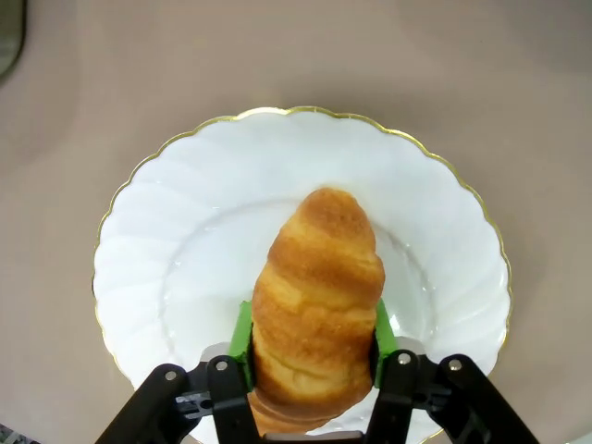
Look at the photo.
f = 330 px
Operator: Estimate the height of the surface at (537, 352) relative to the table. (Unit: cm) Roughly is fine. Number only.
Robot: 0
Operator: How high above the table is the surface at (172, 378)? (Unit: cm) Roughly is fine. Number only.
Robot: 7
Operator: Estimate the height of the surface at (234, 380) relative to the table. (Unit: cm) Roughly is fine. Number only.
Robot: 7
